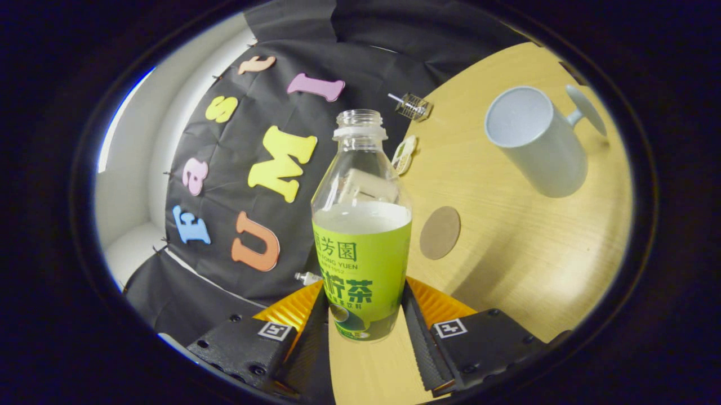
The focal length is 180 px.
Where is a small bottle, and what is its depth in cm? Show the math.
Pixel: (361, 201)
Edge pixels: (312, 225), (410, 225)
Size in the image = 410 - 312 = 98 px
Physical size ≈ 5.4 cm
Distance = focal length * physical size / size in the image = 180 * 5.4 / 98 = 9.9 cm
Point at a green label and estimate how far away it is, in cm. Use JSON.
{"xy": [364, 259], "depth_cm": 9.1}
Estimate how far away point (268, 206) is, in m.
0.76
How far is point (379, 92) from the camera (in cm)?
70.2
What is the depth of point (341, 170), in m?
0.10
